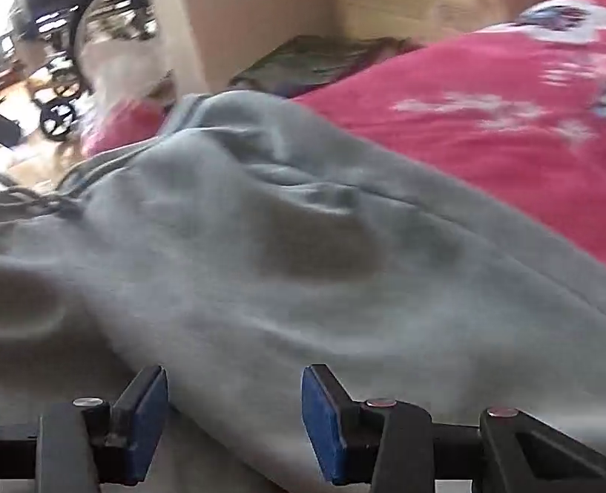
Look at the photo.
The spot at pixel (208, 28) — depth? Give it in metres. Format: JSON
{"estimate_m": 1.315}
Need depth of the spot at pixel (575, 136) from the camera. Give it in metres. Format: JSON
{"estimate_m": 0.406}
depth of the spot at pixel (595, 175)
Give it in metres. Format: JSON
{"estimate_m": 0.366}
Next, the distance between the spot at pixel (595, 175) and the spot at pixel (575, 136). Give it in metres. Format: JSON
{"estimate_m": 0.055}
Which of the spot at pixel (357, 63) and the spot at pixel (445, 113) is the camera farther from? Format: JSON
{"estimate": "spot at pixel (357, 63)"}
